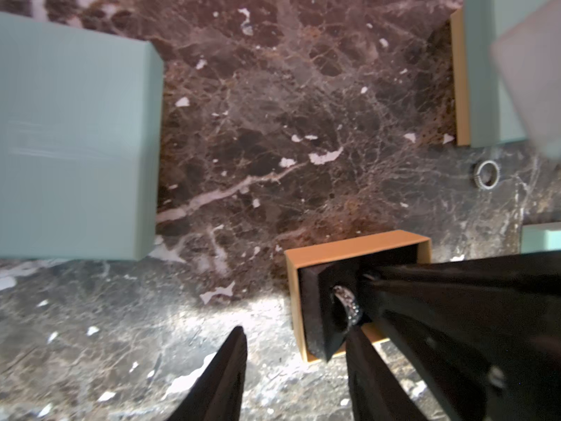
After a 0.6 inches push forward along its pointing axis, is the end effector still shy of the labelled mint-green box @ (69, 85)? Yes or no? yes
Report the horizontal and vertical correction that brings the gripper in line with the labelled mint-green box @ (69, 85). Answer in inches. 3.2 to the left, then 3.4 up
